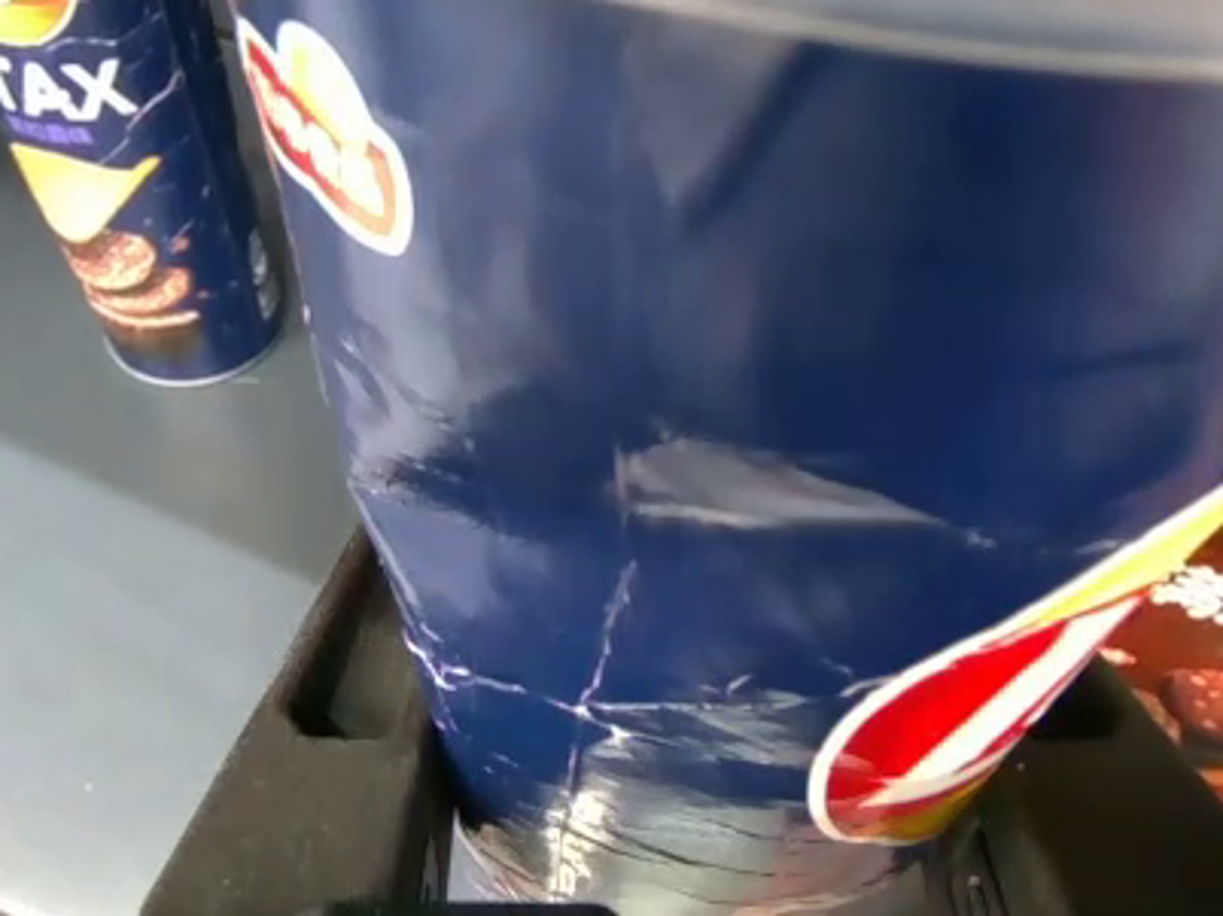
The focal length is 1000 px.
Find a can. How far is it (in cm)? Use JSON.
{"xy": [77, 22], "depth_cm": 25.4}
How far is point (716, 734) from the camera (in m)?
0.07
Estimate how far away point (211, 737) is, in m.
0.29
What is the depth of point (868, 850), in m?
0.08
